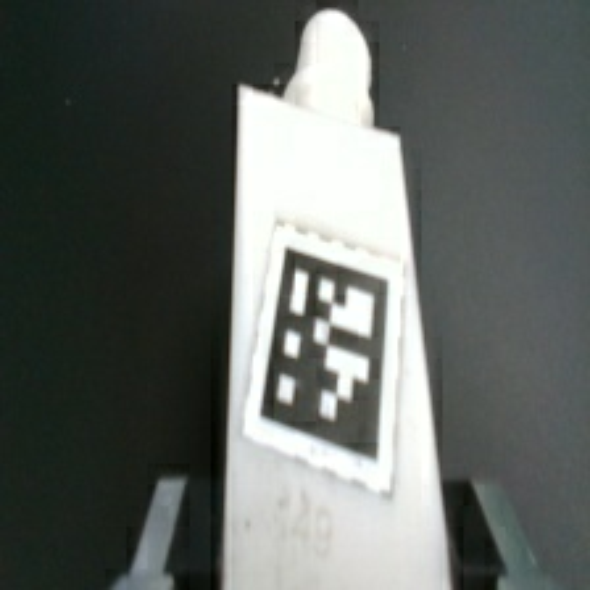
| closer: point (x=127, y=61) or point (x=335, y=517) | point (x=335, y=517) |
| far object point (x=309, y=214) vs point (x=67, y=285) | point (x=67, y=285) |
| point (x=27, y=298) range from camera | 117 mm |
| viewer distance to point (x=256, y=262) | 63 mm |
